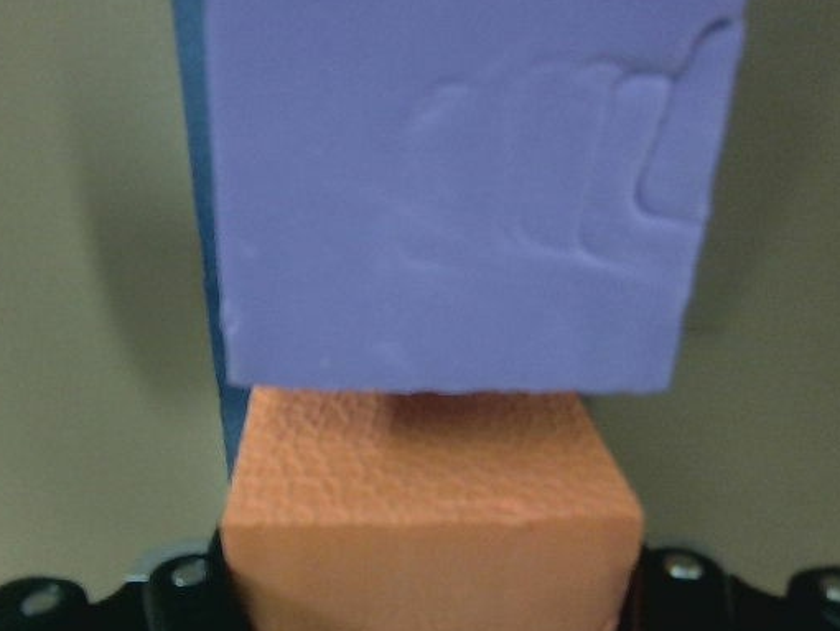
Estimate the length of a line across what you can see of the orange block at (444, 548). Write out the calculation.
Actual span: about 5.7 cm
Opposite edges: (224, 544), (635, 553)
Apparent span = sqrt((635 - 224)^2 + (553 - 544)^2) = 411 px
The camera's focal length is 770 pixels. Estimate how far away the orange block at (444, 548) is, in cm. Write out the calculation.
Depth = focal length * actual span / apparent span = 770 * 5.7 / 411 = 10.7 cm
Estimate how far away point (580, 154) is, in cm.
8.9
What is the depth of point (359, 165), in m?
0.090
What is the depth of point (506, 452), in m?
0.118
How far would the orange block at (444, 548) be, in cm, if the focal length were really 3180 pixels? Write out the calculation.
Depth = focal length * actual span / apparent span = 3180 * 5.7 / 411 = 44.1 cm
